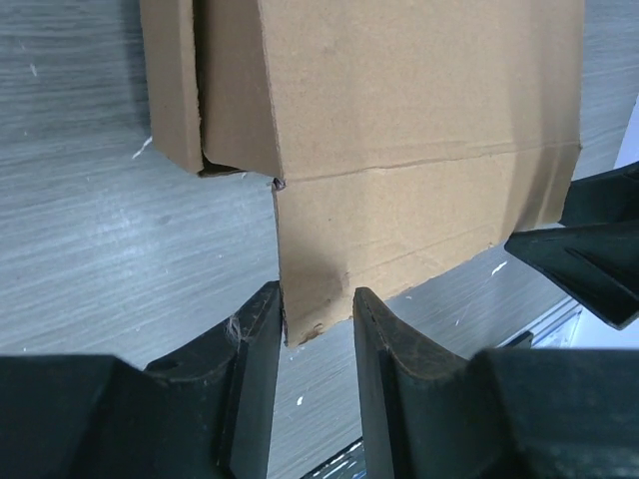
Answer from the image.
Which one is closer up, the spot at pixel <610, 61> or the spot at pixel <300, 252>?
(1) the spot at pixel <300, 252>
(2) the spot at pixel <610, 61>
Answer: 1
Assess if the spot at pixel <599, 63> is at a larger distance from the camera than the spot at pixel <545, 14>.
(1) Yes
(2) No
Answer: 1
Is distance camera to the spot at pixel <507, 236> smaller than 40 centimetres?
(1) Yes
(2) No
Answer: 1
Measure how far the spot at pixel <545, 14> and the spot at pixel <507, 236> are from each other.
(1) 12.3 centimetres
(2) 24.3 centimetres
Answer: 1
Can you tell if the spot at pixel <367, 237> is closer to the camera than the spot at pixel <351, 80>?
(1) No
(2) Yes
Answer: 1
